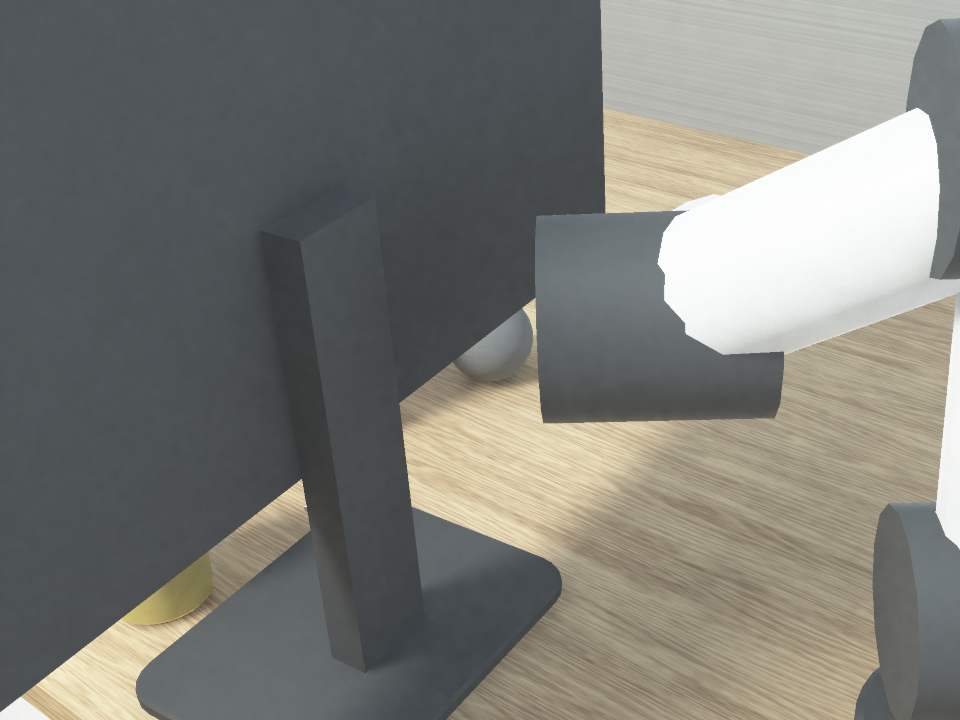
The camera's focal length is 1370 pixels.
Question: Looking at this photo, what's the depth of the point at <305, 536>?
Answer: The camera is 88.2 centimetres from the point at <305, 536>.

Question: Is the camera closer to the point at <165, 410> than to the point at <146, 666>? Yes or no?
Answer: Yes.

Question: Depth-wise, which is further back, the point at <58, 7> or the point at <318, 487>?
Answer: The point at <318, 487> is more distant.

Question: Depth to the point at <572, 291>, please.
Answer: I'd say 61.9 centimetres.

